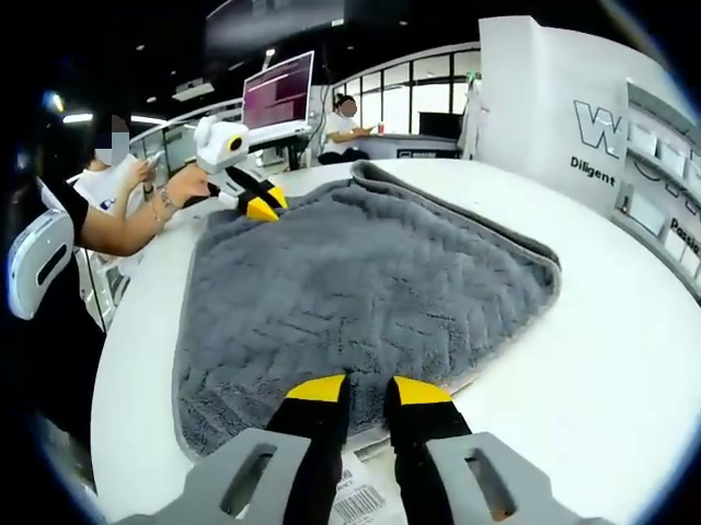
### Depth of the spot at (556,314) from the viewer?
about 156 mm

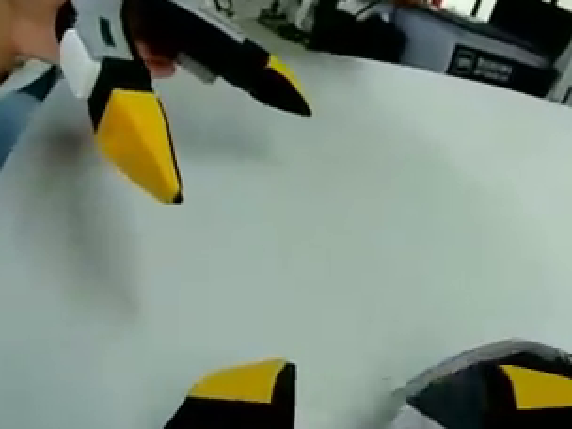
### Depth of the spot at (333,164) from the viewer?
about 308 mm

